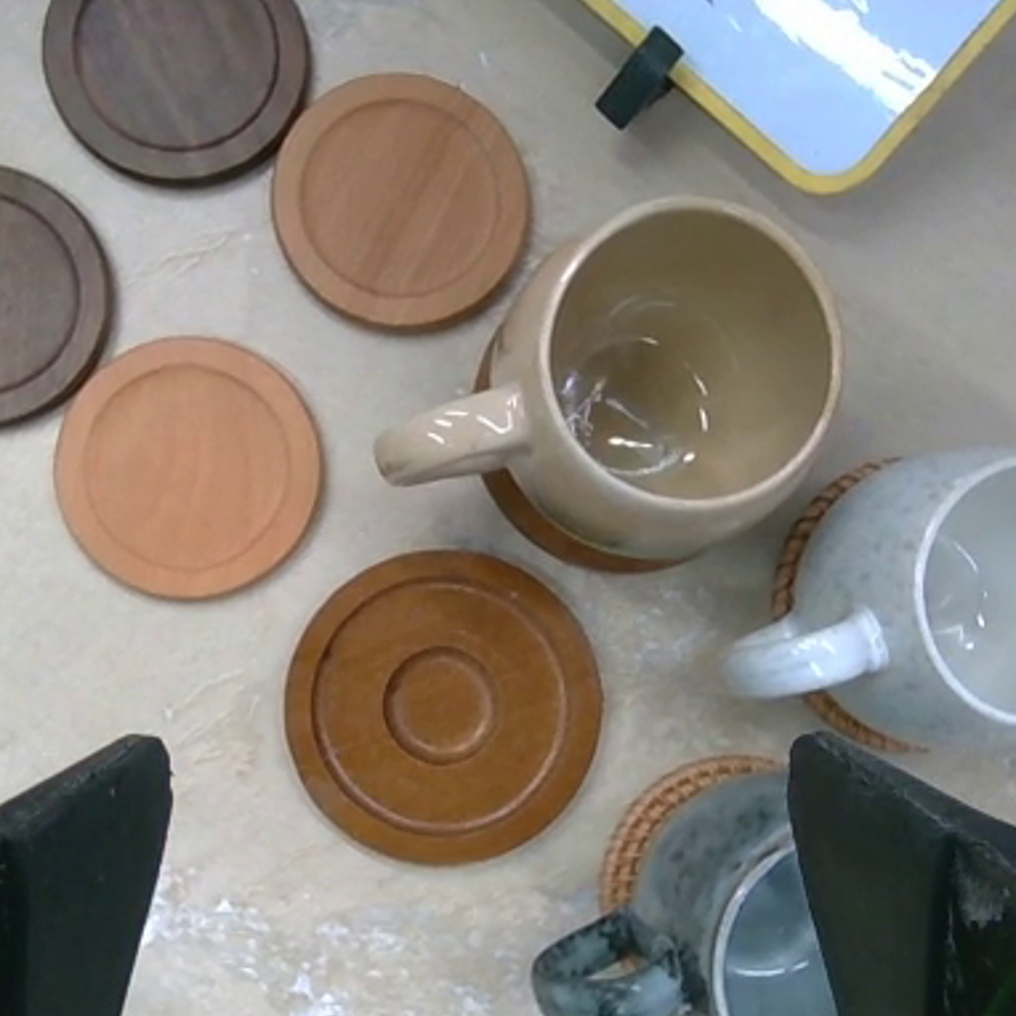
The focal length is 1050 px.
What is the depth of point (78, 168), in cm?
35.8
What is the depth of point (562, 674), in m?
0.36
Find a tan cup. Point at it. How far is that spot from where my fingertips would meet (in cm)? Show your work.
Where the fingertips would meet: pixel (477, 752), depth ≈ 15.0 cm
Tan cup: pixel (655, 408), depth ≈ 36.7 cm
Ahead = object depth − fingertip depth = 36.7 − 15.0 = 21.7 cm
Right of the fingertips ≈ 6.1 cm
Down from the fingertips ≈ -9.8 cm
Distance = √(ahead² + right² + down²) = √(21.7² + 6.1² + (-9.8)²) = 24.6 cm
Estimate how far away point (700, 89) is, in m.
0.35
